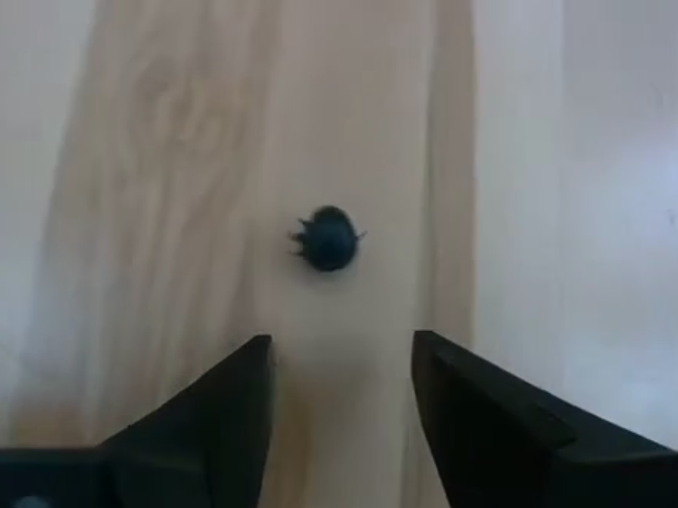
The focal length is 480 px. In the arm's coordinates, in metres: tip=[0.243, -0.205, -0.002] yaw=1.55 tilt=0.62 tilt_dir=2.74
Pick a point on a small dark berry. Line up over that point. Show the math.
Small dark berry: pixel (330, 241)
Going straight down, the gripper lands at: (333, 354)
Offset right in the picture ~ -0.002 m
Offset up in the picture ~ 0.027 m
Picture right, in the arm's axes = (cos(yaw), sin(yaw)) = (cos(1.55), sin(1.55)) = (0.021, 1.000)
Picture up, in the arm's axes = (-sin(yaw), cos(yaw)) = (-1.000, 0.021)
Move = offset right * picture right + offset up * picture up = -0.002 * (0.021, 1.000) + 0.027 * (-1.000, 0.021) = (-0.027, -0.001) m
New position = tip + move = (0.243, -0.205) + (-0.027, -0.001) = (0.216, -0.206) m
Distance to move = sqrt((-0.027)**2 + (-0.001)**2) = 0.027 m
Lined up before the move (within 0.02 m)? 0.027 >= 0.02, so no
